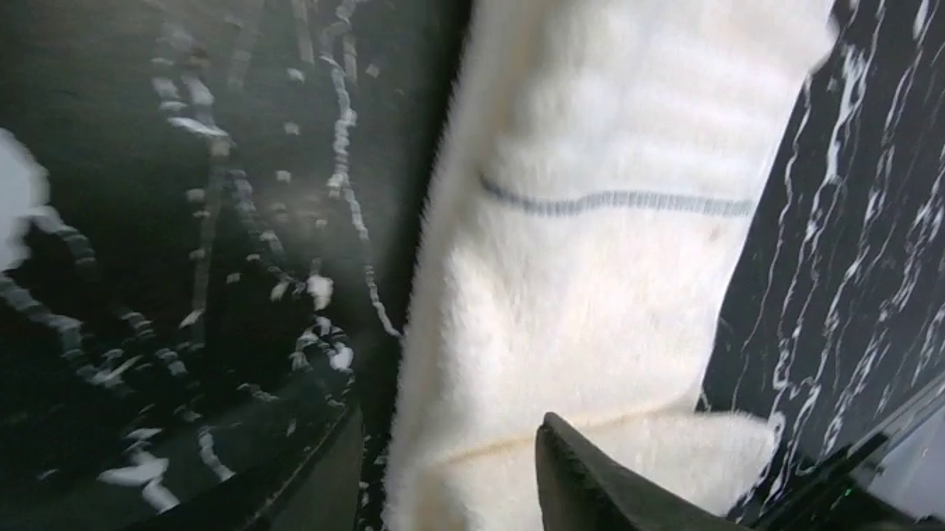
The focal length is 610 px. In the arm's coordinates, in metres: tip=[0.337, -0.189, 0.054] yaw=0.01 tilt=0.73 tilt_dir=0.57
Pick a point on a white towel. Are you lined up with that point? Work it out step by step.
White towel: at (623, 101)
Going straight down, the gripper lands at: (371, 358)
Offset right in the image ≈ 0.071 m
Offset up in the image ≈ 0.066 m
Image right, in the arm's axes = (cos(yaw), sin(yaw)) = (cos(0.01), sin(0.01)) = (1.000, 0.010)
Image up, in the arm's axes = (-sin(yaw), cos(yaw)) = (-0.010, 1.000)
Move = offset right × image right + offset up × image up = 0.071 × (1.000, 0.010) + 0.066 × (-0.010, 1.000) = (0.070, 0.067) m
Target = tip + move = (0.337, -0.189) + (0.070, 0.067) = (0.407, -0.122) m
Length of the move = √(0.070² + 0.067²) = 0.097 m
Lined up (within 0.02 m)? 0.097 ≥ 0.02, so no
